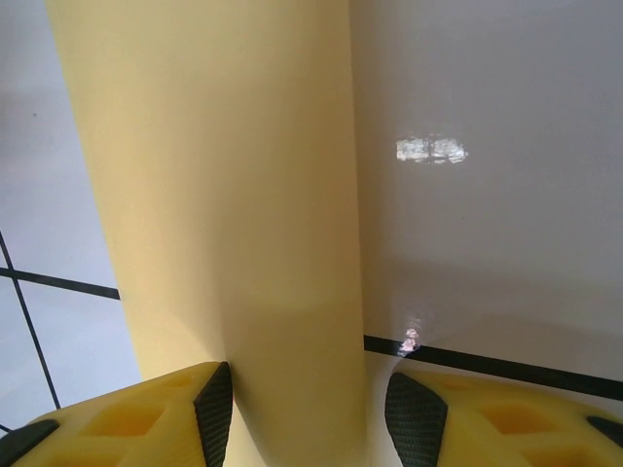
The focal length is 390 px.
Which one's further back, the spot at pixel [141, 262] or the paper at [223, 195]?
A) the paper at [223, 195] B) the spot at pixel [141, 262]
B
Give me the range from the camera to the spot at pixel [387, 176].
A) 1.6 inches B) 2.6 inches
B
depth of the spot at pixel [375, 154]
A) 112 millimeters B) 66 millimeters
B
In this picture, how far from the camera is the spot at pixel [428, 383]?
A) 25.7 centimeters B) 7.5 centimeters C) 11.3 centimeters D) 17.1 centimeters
B
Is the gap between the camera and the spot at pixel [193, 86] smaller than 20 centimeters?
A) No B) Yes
B
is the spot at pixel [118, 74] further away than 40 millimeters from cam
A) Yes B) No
A
